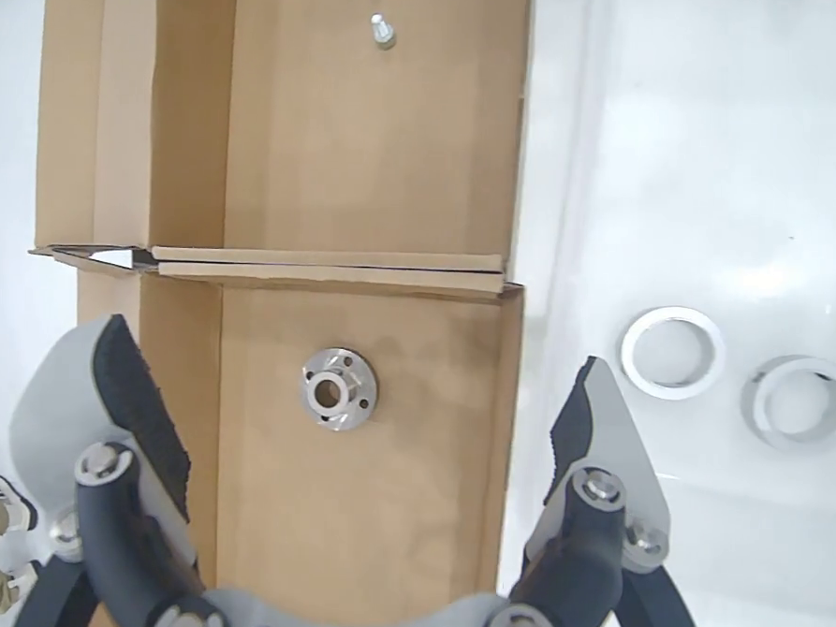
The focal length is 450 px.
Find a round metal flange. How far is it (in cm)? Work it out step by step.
Position in the image: (337, 380)
Endpoints: (338, 348), (338, 430)
Size in the image = 430 - 348 = 82 px
Physical size: about 5.4 cm
Distance = focal length * physical size / size in the image = 450 * 5.4 / 82 = 29.6 cm
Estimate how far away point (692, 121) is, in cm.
22.8
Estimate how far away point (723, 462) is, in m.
0.232
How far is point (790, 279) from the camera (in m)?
0.218
